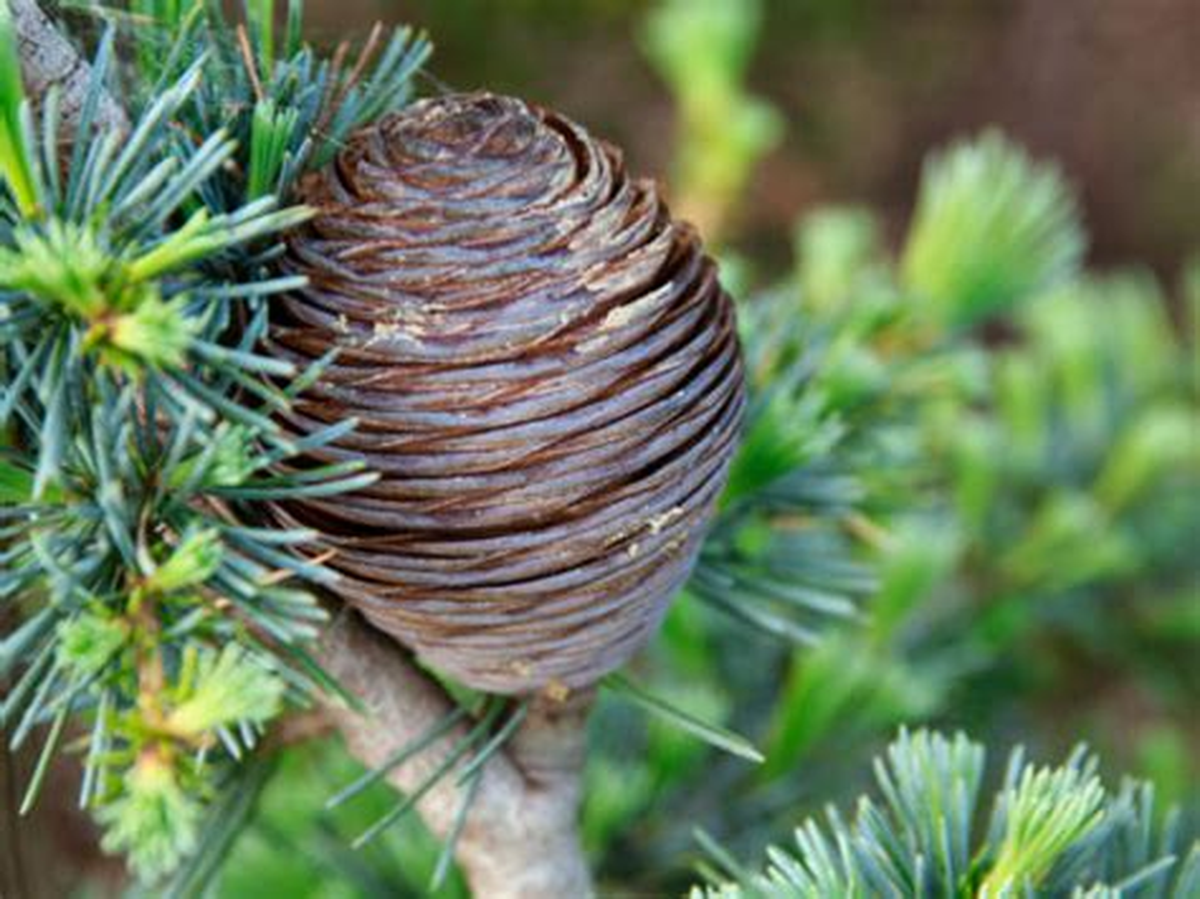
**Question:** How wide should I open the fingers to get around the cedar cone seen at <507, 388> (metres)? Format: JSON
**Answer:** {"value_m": 0.061}

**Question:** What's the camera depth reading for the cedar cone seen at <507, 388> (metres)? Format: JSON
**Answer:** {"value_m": 0.286}

